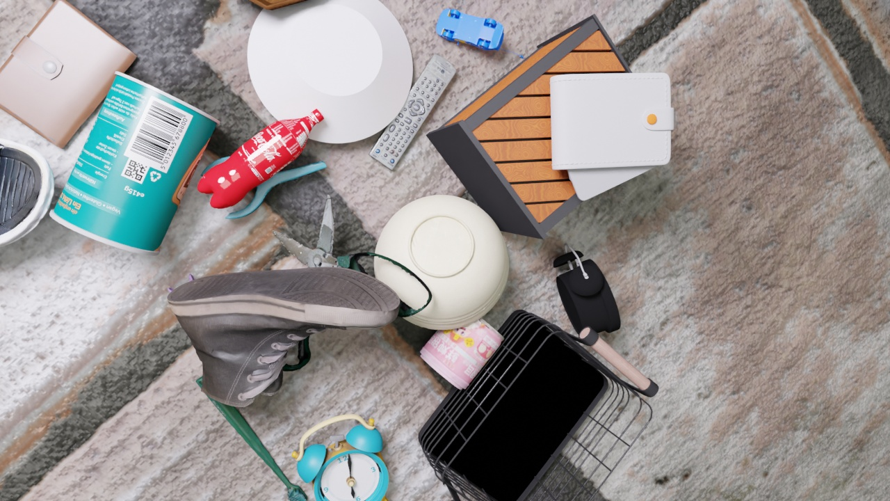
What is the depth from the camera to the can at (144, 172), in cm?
61.0
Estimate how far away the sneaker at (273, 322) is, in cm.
63.4
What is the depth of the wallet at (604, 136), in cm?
60.6
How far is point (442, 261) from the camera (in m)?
0.638
